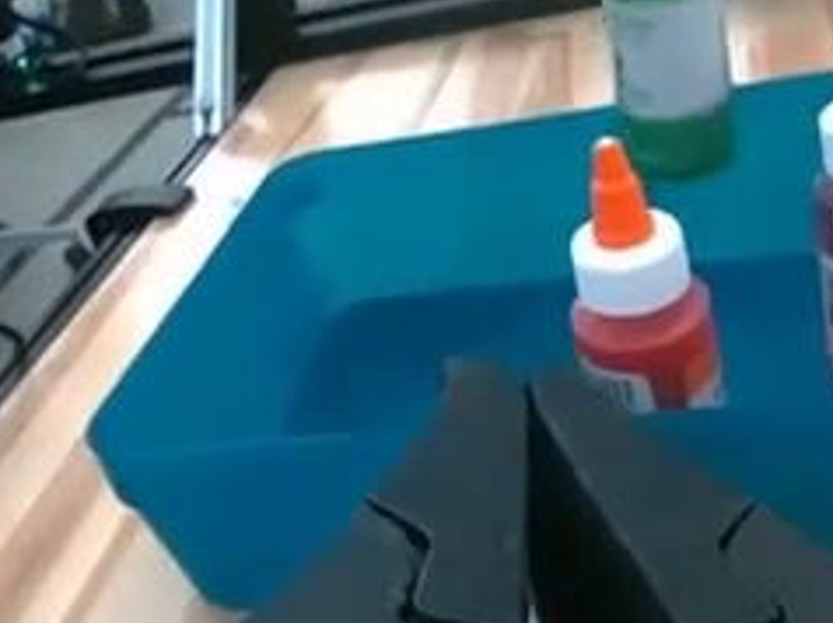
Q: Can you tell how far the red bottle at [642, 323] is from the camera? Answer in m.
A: That's 0.269 m.
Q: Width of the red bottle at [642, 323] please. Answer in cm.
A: My estimate is 2.6 cm.
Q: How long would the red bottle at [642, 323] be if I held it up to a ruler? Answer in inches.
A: 2.5 in or so.
